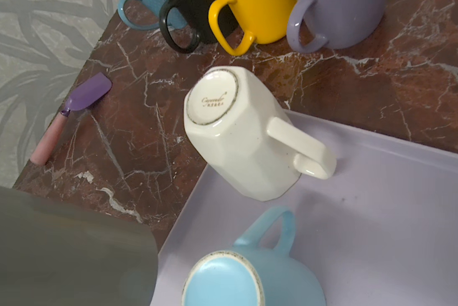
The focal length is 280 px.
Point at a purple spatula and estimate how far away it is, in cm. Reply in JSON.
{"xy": [90, 91], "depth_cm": 52.0}
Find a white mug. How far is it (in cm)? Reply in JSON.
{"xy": [243, 134], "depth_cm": 20.9}
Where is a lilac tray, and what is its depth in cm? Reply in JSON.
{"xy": [416, 227], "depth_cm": 22.1}
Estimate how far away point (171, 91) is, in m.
0.432
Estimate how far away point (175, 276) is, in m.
0.314
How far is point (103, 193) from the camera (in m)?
0.428
